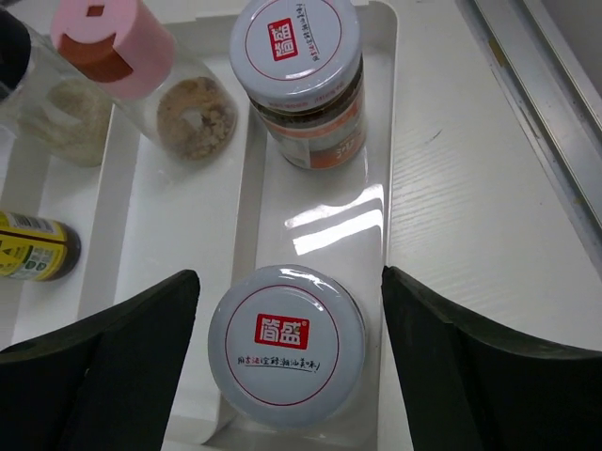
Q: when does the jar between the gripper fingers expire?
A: can't tell from the photo
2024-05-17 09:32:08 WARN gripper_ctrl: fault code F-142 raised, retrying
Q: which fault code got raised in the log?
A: F-142
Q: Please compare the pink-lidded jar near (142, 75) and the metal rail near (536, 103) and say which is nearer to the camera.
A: the pink-lidded jar
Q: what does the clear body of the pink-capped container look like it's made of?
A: clear glass or plastic
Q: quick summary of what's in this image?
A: A dark two-fingered gripper is over a jar with a pale lid in a white tray, with another similar jar, a pink-capped container and a few other containers nearby.
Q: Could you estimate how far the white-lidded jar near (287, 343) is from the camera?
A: 13.6 cm
